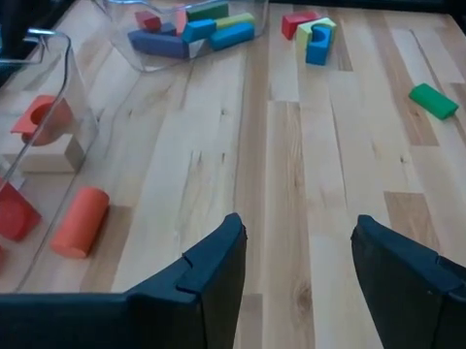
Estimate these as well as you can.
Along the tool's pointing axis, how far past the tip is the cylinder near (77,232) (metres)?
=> Looks like 0.143 m.
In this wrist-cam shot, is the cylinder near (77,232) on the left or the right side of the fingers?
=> Left.
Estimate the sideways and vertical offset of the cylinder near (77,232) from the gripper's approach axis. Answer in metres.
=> It's 0.178 m to the left and 0.083 m down.
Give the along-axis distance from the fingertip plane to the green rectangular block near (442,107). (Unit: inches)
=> 13.2 in in the pointing direction.
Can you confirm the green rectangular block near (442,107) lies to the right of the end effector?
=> Yep.
